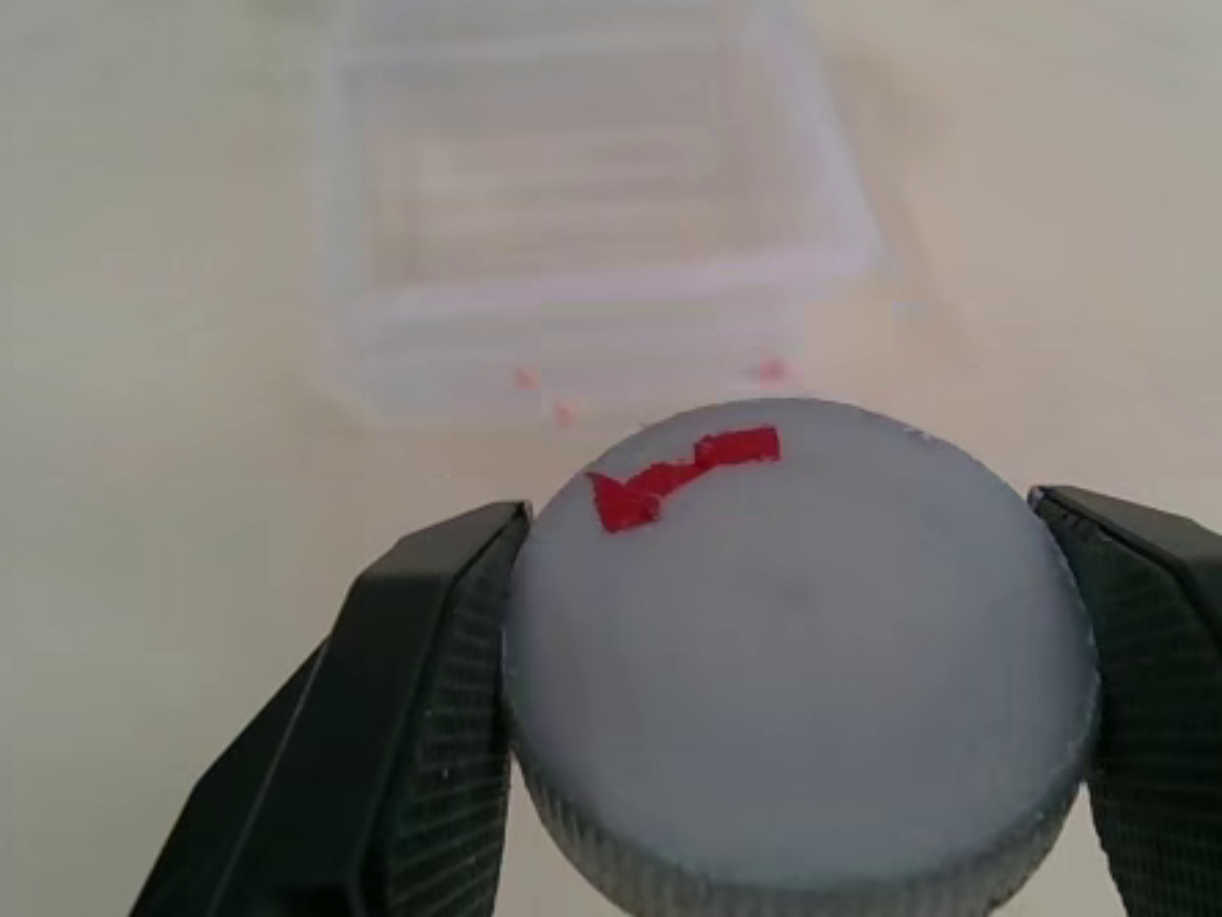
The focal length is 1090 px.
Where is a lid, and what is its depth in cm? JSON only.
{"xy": [800, 671], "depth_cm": 8.1}
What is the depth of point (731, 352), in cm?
22.3
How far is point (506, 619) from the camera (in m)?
0.088
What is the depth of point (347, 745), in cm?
6.4
